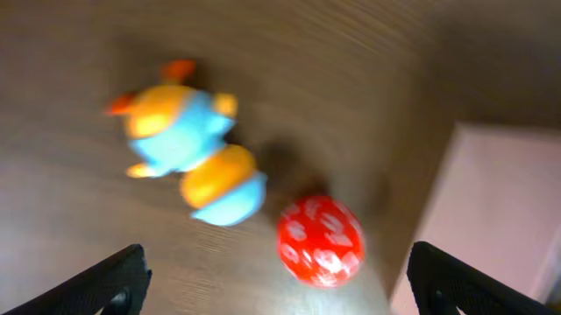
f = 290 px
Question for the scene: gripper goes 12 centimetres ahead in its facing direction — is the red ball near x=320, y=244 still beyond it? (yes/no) no
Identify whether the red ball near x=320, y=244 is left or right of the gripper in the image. right
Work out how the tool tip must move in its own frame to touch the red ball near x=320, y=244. right: 2.6 centimetres, then down: 6.0 centimetres, then forward: 7.2 centimetres
